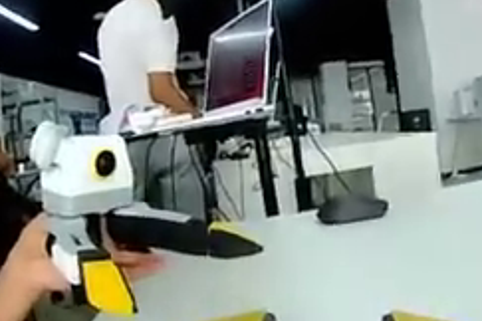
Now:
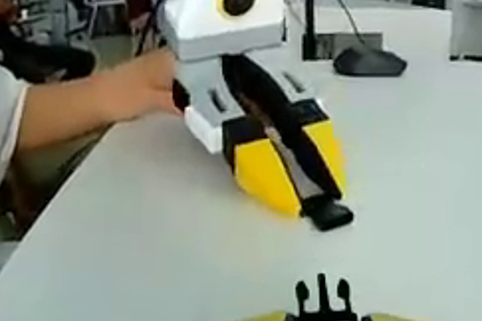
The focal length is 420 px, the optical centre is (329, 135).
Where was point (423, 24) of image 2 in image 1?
[409, 151]
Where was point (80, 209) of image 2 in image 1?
out of view
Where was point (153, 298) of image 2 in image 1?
out of view
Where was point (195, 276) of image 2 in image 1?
out of view
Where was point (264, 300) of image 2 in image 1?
out of view
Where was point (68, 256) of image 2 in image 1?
out of view
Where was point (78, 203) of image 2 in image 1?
out of view
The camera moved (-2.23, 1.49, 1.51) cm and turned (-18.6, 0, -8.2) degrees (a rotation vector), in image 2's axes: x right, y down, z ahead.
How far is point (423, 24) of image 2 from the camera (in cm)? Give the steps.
Same point in image 1: (409, 151)
Lens distortion: small
Corrected for the turn = (409, 151) rotated by (18.6, 0, 8.2) degrees = (419, 24)
Shift in x = 419 - 423 = -4 px, too small to triangulate
Estimated depth: about 211.6 cm
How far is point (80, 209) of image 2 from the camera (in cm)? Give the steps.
Same point in image 1: out of view, so can't triangulate
Estimated depth: about 22.0 cm
